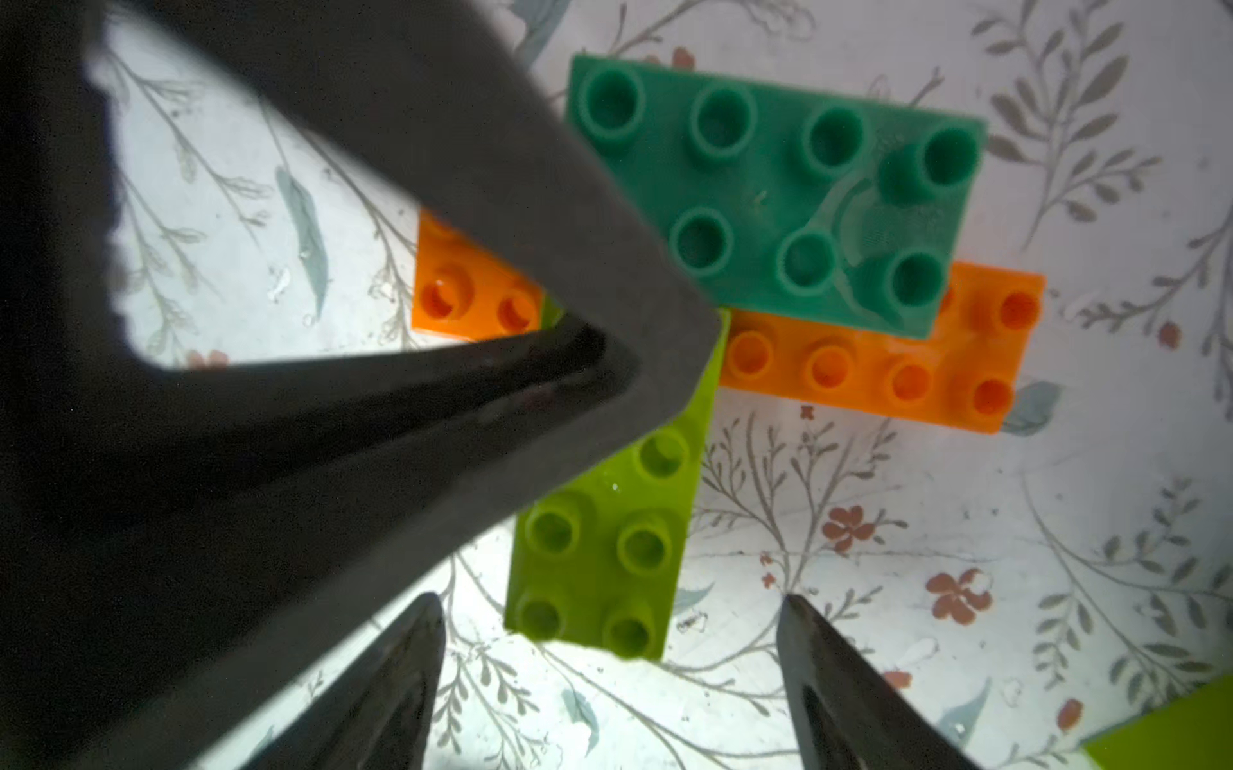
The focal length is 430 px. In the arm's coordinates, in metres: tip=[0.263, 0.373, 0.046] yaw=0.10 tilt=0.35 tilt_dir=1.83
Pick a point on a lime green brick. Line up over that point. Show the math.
Lime green brick: pixel (601, 547)
Going straight down, the gripper lands at: (619, 556)
Gap right in the image ≈ -0.003 m
Gap up in the image ≈ 0.024 m
Image right, in the arm's axes = (cos(yaw), sin(yaw)) = (cos(0.10), sin(0.10)) = (0.995, 0.100)
Image up, in the arm's axes = (-sin(yaw), cos(yaw)) = (-0.100, 0.995)
Move = gap right · image right + gap up · image up = -0.003 · (0.995, 0.100) + 0.024 · (-0.100, 0.995) = (-0.005, 0.024) m
New position = tip + move = (0.263, 0.373) + (-0.005, 0.024) = (0.258, 0.397) m
Distance to move = √((-0.005)² + 0.024²) = 0.025 m
Already lined up (within 0.02 m)? 0.025 ≥ 0.02, so no
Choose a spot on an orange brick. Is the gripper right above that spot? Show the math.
Orange brick: pixel (867, 374)
Going straight down, the gripper lands at: (619, 556)
Gap right in the image ≈ 0.051 m
Gap up in the image ≈ 0.052 m
Image right, in the arm's axes = (cos(yaw), sin(yaw)) = (cos(0.10), sin(0.10)) = (0.995, 0.100)
Image up, in the arm's axes = (-sin(yaw), cos(yaw)) = (-0.100, 0.995)
Move = gap right · image right + gap up · image up = 0.051 · (0.995, 0.100) + 0.052 · (-0.100, 0.995) = (0.046, 0.057) m
New position = tip + move = (0.263, 0.373) + (0.046, 0.057) = (0.309, 0.430) m
Distance to move = √(0.046² + 0.057²) = 0.073 m
Lined up (within 0.02 m)? 0.073 ≥ 0.02, so no
